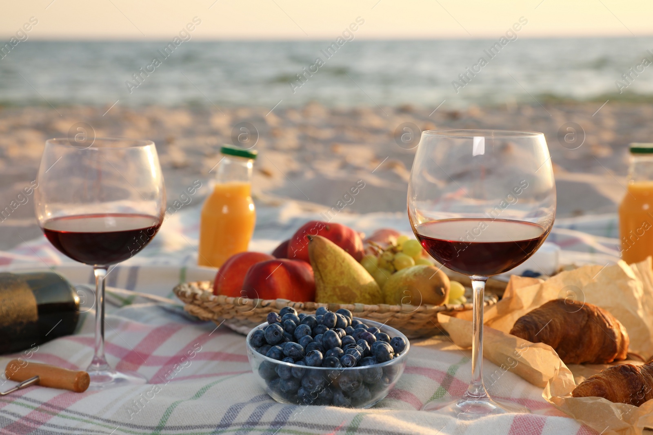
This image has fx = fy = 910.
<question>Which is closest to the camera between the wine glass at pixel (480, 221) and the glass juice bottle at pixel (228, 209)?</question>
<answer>The wine glass.</answer>
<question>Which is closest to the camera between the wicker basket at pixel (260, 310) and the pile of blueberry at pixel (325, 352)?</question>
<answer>The pile of blueberry.</answer>
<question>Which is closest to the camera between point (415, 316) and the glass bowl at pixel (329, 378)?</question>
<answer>The glass bowl at pixel (329, 378).</answer>
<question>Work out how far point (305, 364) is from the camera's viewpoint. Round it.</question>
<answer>0.70 m.</answer>
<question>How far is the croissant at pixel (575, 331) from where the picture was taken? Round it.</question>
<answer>0.80 m.</answer>
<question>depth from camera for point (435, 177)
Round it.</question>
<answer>0.69 m.</answer>
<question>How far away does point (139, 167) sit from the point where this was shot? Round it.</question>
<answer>0.78 m.</answer>
